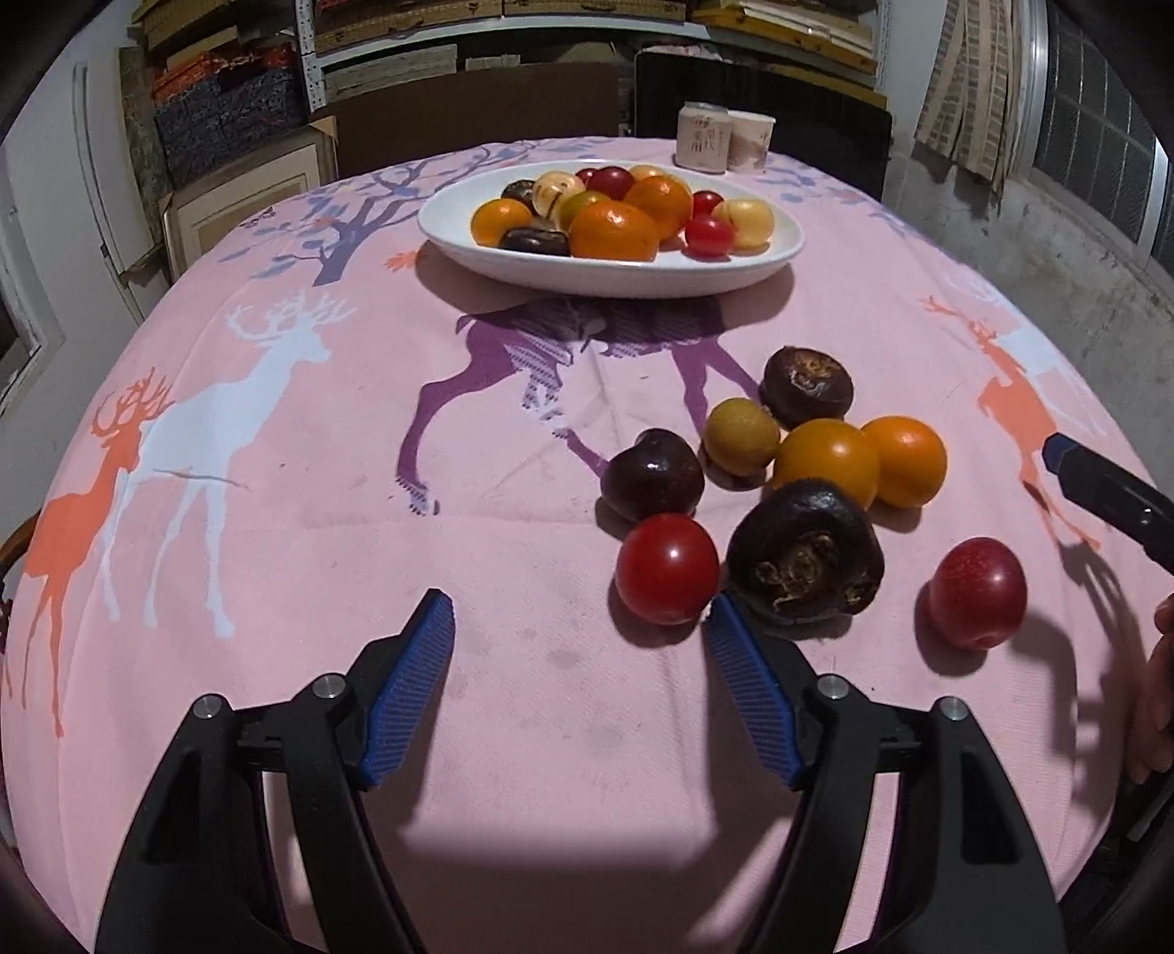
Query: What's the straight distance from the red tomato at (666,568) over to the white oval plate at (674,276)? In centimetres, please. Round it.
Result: A straight line from the red tomato at (666,568) to the white oval plate at (674,276) would be 14 cm long.
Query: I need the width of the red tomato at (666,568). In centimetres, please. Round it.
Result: The red tomato at (666,568) is approximately 3 cm in width.
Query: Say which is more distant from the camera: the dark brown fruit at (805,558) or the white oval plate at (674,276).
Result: Of the dark brown fruit at (805,558) and the white oval plate at (674,276), the one farther from the camera is the white oval plate.
